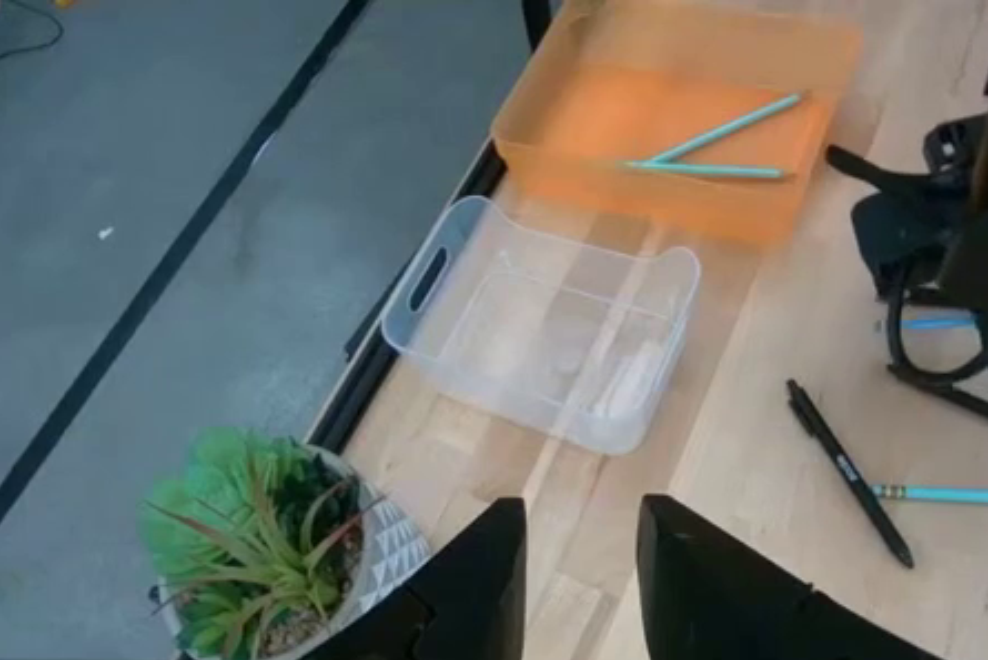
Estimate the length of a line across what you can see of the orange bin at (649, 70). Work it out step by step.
True size ≈ 26.0 cm
Edge pixels: (525, 73), (824, 138)
Apparent size = √((824 − 525)² + (138 − 73)²) = 306 px
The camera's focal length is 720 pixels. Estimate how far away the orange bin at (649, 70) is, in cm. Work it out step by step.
Distance = focal length × true size / apparent size = 720 × 26.0 / 306 = 61.2 cm
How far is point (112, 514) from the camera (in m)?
1.570
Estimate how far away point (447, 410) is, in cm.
55.9
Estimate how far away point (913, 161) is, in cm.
57.6
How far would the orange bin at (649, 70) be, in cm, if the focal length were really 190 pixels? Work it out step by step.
Distance = focal length × true size / apparent size = 190 × 26.0 / 306 = 16.1 cm
